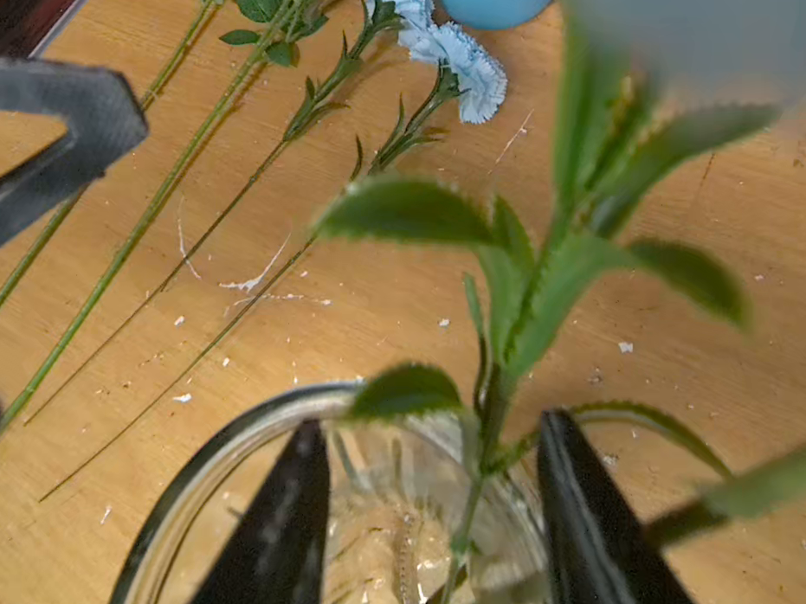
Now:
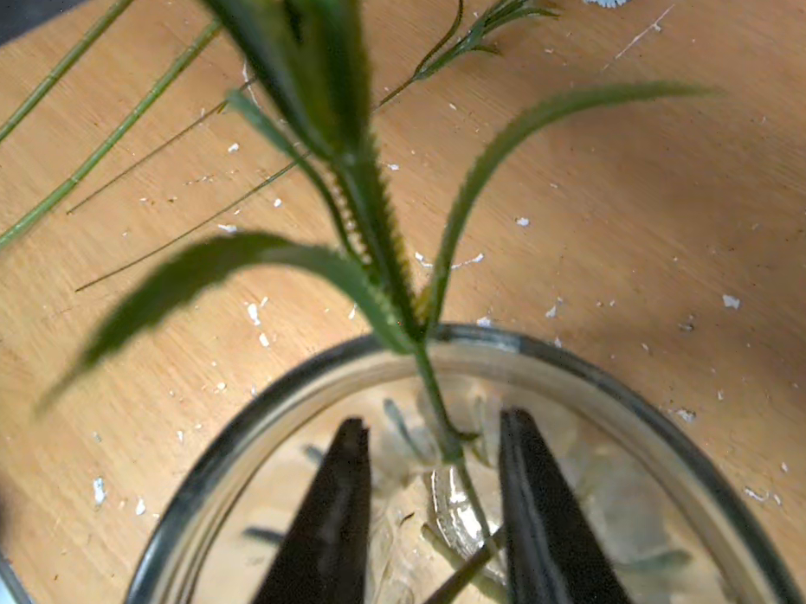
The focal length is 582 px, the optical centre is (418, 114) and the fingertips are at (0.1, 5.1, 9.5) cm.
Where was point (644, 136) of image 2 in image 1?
[531, 223]
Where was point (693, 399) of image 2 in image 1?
[613, 443]
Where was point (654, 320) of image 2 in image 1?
[568, 381]
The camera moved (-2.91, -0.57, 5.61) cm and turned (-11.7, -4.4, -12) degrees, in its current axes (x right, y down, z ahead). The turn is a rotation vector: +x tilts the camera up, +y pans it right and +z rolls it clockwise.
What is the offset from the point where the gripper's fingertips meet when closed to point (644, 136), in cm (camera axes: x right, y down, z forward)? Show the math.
Match in image 1: (531, 223)
Lens distortion: small
Without the rotation = (531, 223) rotated by (11.7, 4.4, 12) degrees = (562, 130)
Parallax in x = 562 - 644 = -82 px
Pixels from centre = 562 - 418 = 144 px
Depth = (focal length * move right - pixels from centre * move ahead) / parallax = (582 * (-2.91) - 144 * 5.61) / (-82) = (-1693.62 - 807.84) / (-82) = -2501.46 / (-82) = 30.5 cm
Right of the camera: about 11.8 cm
Down from the camera: about 1.0 cm
Offset = (right, down, depth) - fingertips = (11.8, 1.0, 30.5) - (0.1, 5.1, 9.5) = (11.7, -4.1, 21.0) cm
Between the fingers? no
